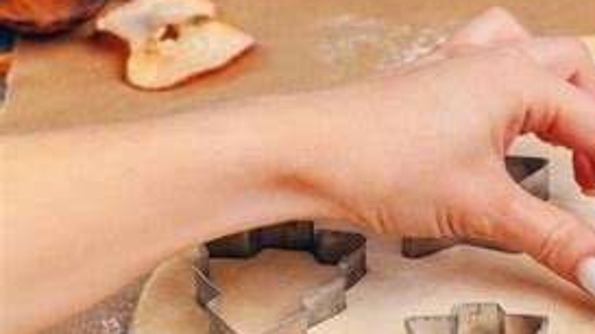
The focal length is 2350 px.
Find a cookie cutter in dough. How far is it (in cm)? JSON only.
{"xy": [310, 302], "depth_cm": 81.3}
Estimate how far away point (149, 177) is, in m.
0.754
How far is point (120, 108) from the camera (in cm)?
96.5
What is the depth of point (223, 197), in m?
0.776
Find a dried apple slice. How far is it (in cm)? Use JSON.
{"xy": [173, 38], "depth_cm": 99.2}
